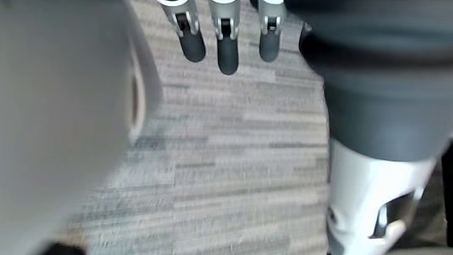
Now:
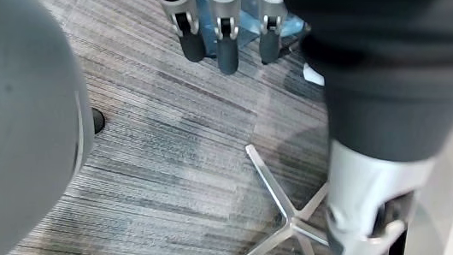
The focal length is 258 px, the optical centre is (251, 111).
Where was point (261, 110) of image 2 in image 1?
hidden
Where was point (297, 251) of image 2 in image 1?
hidden
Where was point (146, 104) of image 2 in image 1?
[251, 72]
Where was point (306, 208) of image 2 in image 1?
hidden
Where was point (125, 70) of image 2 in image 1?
hidden
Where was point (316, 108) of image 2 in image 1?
hidden
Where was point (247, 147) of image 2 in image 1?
hidden
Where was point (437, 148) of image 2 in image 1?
on the gripper
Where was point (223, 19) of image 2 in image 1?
on the gripper
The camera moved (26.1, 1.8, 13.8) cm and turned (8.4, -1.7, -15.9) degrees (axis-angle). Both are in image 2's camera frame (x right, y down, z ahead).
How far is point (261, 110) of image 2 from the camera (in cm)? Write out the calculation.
In image 1: hidden, so can't triangulate
Depth ≈ 69.3 cm
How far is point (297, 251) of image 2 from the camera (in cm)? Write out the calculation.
In image 1: hidden, so can't triangulate
Depth ≈ 70.6 cm
